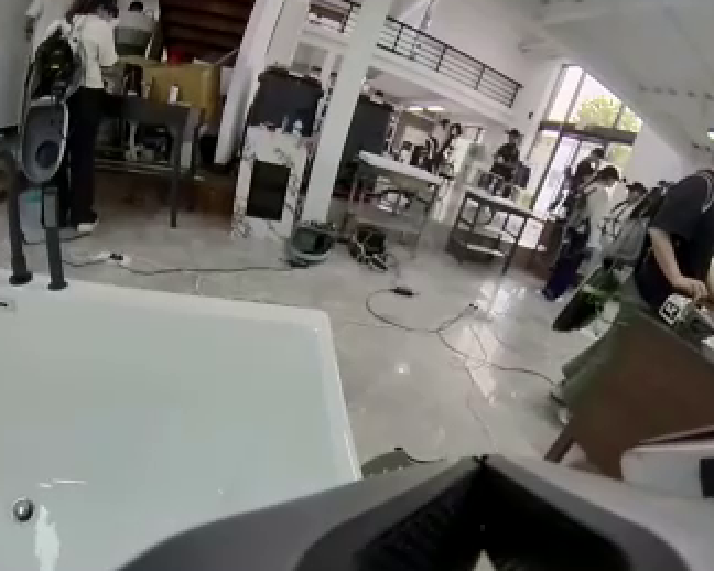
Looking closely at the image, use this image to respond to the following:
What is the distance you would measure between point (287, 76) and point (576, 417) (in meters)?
3.187

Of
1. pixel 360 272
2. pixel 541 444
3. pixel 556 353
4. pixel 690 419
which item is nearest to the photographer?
pixel 690 419

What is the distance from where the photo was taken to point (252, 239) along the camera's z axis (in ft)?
8.339

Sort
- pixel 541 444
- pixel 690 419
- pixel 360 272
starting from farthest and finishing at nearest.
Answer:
pixel 360 272, pixel 541 444, pixel 690 419

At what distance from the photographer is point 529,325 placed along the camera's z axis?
227.1cm

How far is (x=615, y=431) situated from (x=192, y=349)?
1229 millimetres

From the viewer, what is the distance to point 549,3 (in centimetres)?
226.4

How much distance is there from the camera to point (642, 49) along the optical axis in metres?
2.082

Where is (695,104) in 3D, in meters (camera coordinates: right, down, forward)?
(3.624, -2.227, 2.235)

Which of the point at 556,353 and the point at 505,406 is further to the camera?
the point at 556,353

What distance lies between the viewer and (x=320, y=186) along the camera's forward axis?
2.902m

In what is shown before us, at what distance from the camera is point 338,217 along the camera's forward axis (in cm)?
323.4

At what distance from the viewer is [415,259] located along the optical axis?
119.74 inches

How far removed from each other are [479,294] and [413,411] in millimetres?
1582

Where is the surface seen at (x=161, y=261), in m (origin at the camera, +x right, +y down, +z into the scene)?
(-1.151, -0.144, 1.971)

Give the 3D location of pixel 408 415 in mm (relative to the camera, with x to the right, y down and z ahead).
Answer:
(187, 520, 1269)

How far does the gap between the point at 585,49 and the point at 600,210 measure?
1908 mm

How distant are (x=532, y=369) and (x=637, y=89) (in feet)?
13.013

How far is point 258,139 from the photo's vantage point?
230.3 cm

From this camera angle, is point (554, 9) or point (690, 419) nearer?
point (690, 419)

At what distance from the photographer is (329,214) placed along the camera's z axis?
320.6cm

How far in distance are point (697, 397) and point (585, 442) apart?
1.522ft
